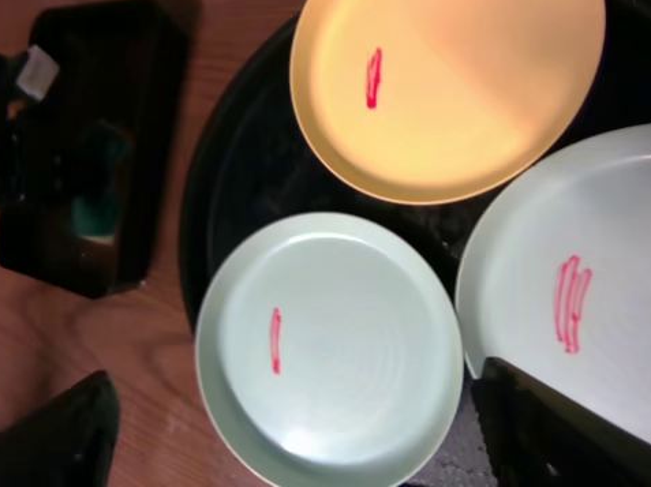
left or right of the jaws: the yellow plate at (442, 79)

Right.

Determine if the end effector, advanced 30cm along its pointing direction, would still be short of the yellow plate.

No.

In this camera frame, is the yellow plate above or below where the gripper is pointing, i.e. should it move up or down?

Up.

